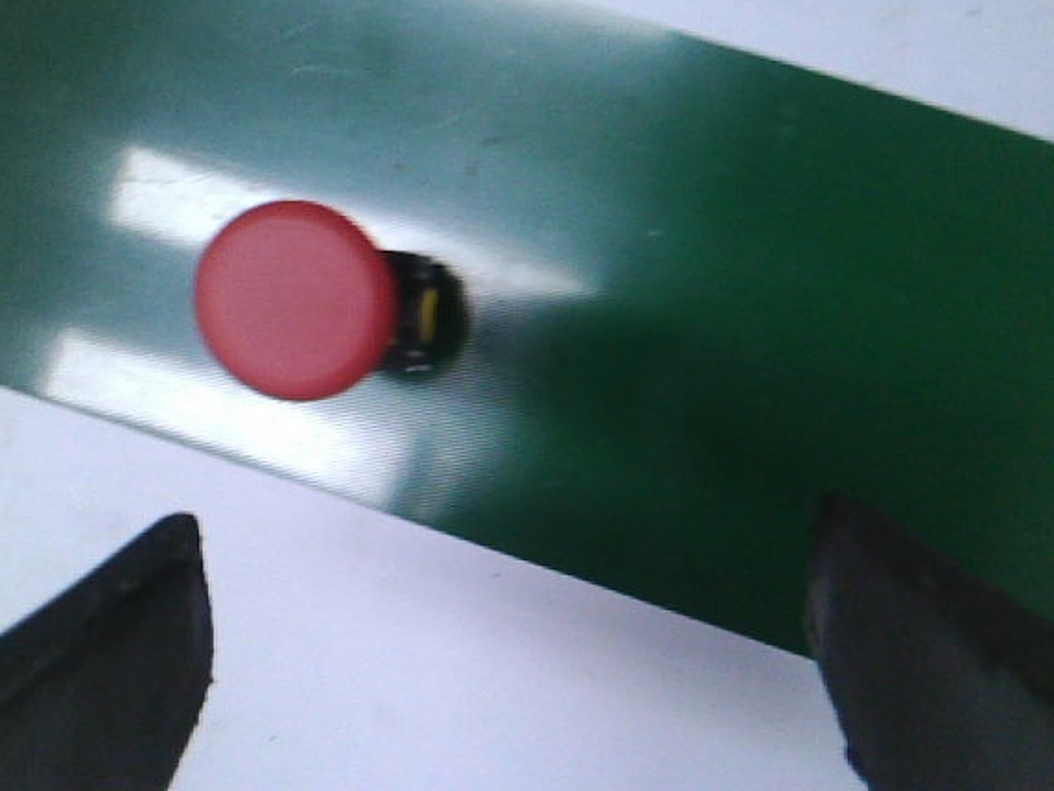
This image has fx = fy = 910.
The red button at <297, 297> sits 15.0 cm from the camera.
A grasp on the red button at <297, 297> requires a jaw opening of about 3.3 cm.
